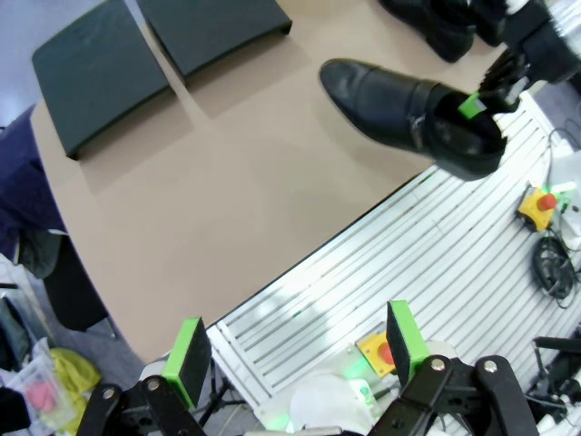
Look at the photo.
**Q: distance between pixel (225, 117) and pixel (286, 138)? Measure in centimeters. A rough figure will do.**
The distance of pixel (225, 117) from pixel (286, 138) is about 11 cm.

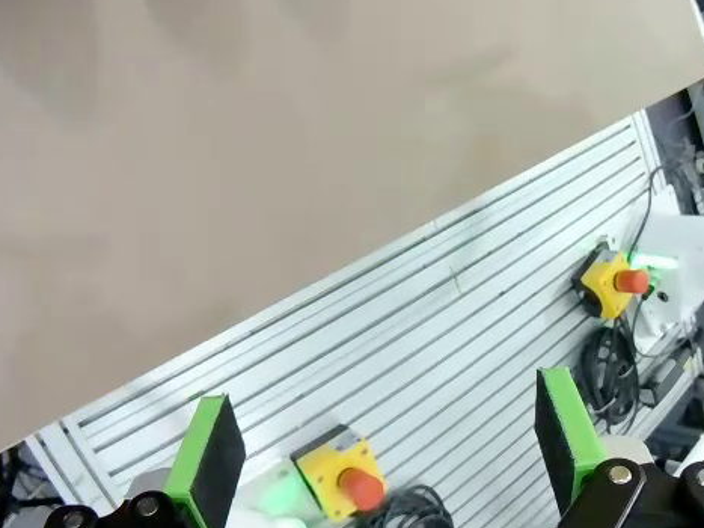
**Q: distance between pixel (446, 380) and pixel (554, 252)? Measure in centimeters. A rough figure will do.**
The distance of pixel (446, 380) from pixel (554, 252) is about 26 cm.

